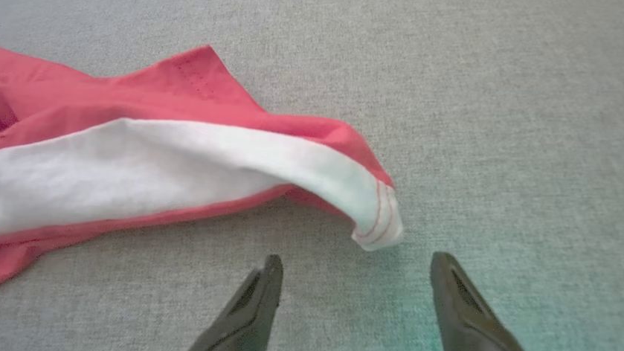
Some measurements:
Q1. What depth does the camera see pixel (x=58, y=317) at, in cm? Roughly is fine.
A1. About 14cm.

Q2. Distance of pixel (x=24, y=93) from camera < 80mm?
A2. No.

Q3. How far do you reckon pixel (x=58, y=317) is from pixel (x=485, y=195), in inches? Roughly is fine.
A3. About 7in.

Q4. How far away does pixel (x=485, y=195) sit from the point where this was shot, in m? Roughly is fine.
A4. About 0.14m.

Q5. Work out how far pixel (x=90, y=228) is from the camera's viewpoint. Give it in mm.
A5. About 146mm.

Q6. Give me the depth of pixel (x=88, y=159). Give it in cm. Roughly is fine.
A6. About 14cm.

